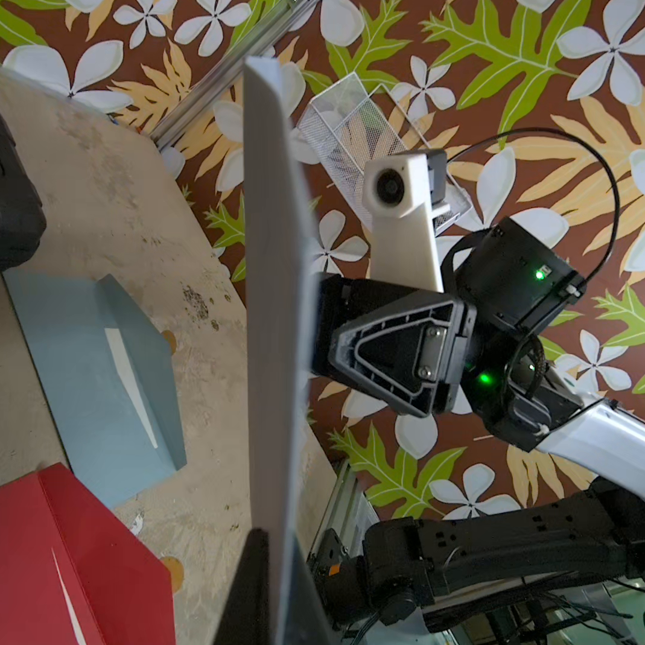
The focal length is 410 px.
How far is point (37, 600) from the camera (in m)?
0.270
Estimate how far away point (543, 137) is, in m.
0.630
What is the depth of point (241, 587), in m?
0.074
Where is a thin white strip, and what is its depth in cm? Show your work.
Pixel: (123, 367)
Endpoints: (110, 327), (146, 433)
Size in the image = sqrt((146 - 110)^2 + (433 - 327)^2) = 112 px
Actual size ≈ 11.6 cm
Depth = focal length * actual size / size in the image = 410 * 11.6 / 112 = 42.5 cm
